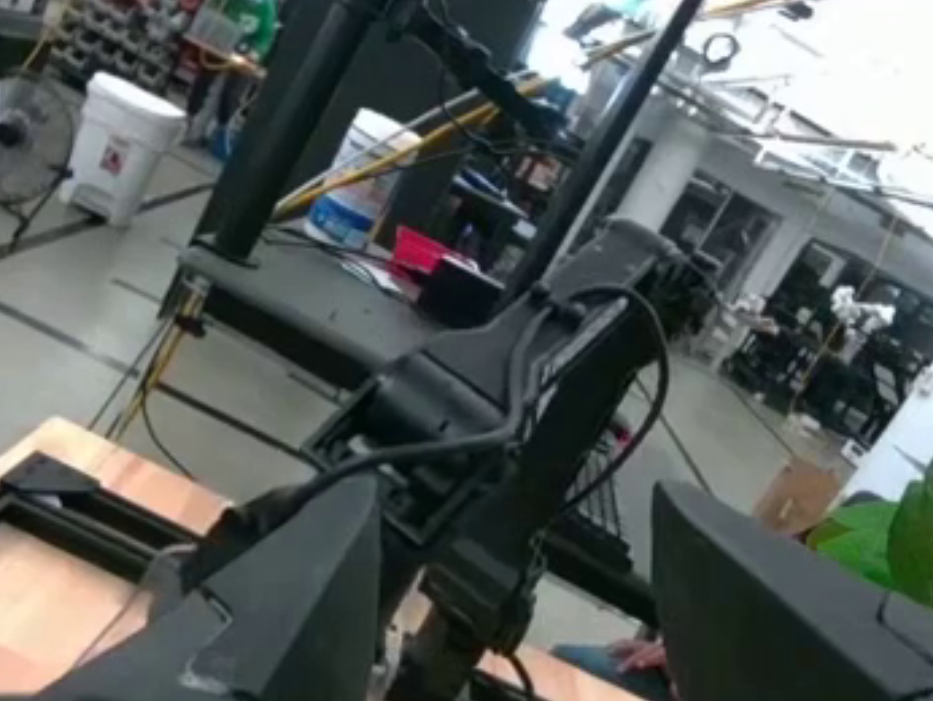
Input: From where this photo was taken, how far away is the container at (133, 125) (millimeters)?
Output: 3633 mm
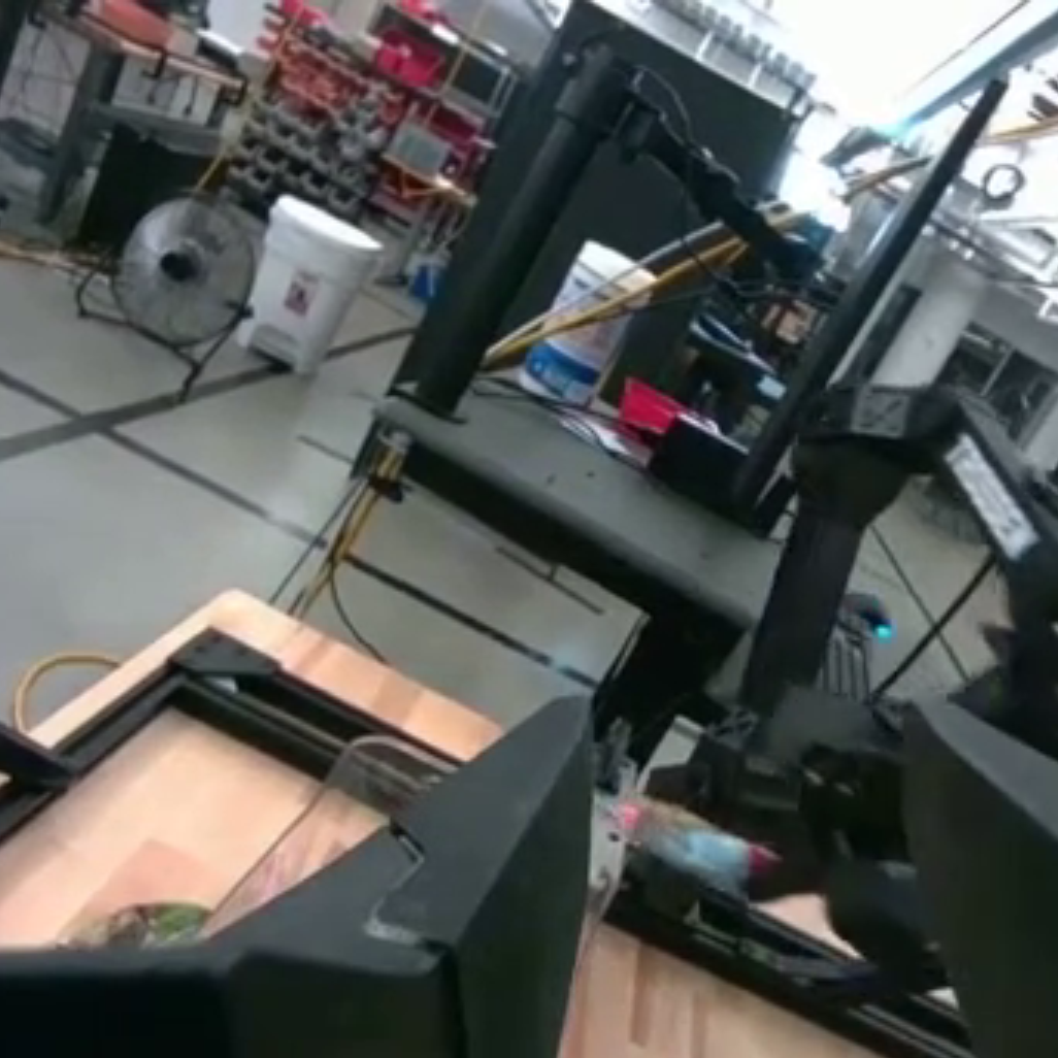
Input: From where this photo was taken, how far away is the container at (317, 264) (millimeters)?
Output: 3620 mm
